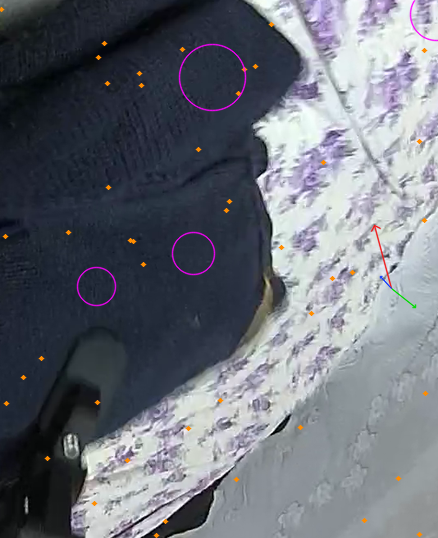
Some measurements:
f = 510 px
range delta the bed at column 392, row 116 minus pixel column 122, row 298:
28.9cm
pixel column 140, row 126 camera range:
10.0cm
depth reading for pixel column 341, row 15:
29.3cm
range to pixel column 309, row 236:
46.8cm
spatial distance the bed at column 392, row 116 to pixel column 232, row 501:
71.4cm
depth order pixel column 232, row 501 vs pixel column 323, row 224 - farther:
Pixel column 232, row 501
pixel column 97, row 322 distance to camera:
14.5cm
